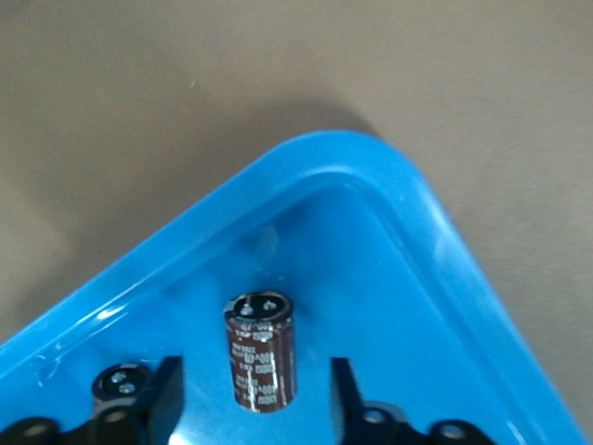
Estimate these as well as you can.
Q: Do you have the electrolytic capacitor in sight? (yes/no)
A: Yes
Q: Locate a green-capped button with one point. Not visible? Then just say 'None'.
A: None
